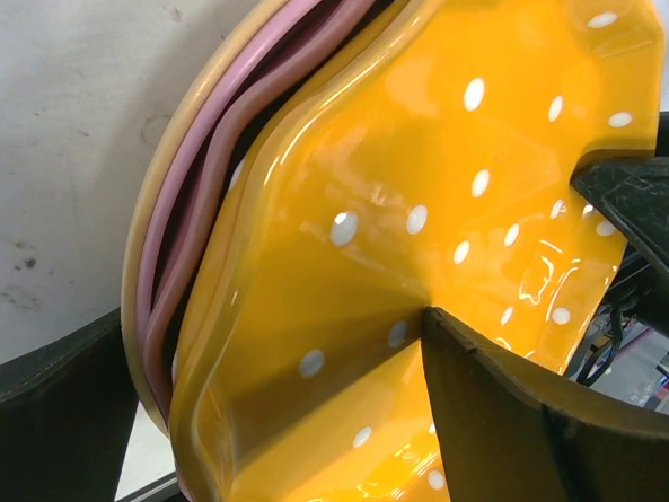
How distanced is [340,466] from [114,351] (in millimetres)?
79

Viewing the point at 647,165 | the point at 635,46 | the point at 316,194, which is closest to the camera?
the point at 316,194

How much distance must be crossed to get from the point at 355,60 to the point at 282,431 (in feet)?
0.306

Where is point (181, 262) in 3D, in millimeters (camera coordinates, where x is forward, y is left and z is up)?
(98, 32, -2)

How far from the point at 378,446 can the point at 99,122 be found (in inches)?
5.07

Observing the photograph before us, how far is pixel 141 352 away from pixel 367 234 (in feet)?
0.193

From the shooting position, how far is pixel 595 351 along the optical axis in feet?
1.544

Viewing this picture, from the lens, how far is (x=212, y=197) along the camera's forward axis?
0.096m

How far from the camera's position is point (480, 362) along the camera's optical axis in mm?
106

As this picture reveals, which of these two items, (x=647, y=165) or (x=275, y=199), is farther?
(x=647, y=165)

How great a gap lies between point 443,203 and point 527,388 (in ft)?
0.201

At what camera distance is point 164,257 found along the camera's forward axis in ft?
0.324

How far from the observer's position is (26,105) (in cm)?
10.4

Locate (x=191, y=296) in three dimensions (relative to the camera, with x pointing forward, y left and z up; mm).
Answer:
(100, 30, -9)

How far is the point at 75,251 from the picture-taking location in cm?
12.7

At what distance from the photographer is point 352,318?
129 millimetres

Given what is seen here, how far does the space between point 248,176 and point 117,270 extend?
70 millimetres

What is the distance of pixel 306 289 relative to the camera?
0.113 metres

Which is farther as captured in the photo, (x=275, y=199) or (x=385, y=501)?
(x=385, y=501)

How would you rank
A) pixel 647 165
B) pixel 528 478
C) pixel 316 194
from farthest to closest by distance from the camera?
1. pixel 647 165
2. pixel 316 194
3. pixel 528 478

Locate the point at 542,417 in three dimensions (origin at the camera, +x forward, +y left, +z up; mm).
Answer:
(79, -33, -26)

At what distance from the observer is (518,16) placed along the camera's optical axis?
0.411ft

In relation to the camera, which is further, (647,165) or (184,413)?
(647,165)
